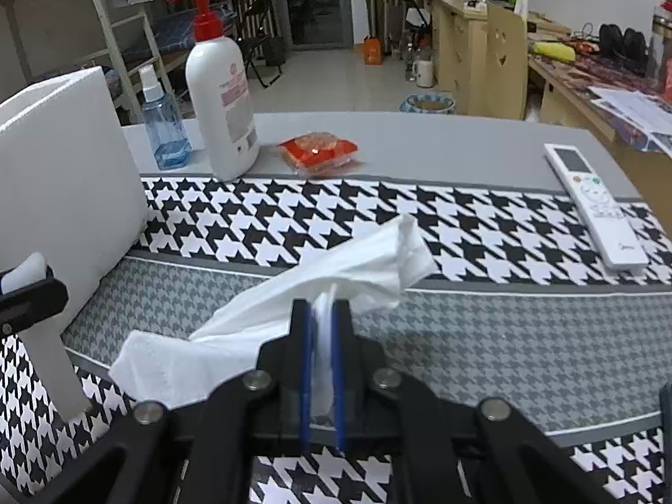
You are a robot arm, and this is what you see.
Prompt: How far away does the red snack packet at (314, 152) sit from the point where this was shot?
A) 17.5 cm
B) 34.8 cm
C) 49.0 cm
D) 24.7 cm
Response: B

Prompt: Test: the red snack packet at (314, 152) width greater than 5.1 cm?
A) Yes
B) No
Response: A

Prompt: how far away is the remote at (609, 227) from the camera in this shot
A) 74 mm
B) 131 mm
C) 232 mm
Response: C

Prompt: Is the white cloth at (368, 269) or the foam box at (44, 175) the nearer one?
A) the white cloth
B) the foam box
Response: A

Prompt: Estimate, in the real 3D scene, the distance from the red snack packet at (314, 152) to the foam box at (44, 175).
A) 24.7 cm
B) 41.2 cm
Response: A

